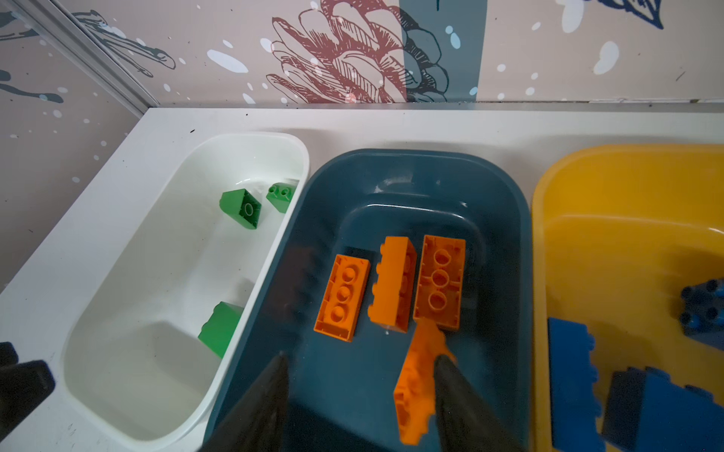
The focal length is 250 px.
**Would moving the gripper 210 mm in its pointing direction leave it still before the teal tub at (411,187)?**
No

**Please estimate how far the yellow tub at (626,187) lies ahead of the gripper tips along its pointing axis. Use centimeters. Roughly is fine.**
10 cm in the pointing direction.

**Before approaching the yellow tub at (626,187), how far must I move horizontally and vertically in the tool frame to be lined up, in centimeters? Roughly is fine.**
Shift 19 cm right and 3 cm up.

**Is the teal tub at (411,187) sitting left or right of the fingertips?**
Right, that's it.

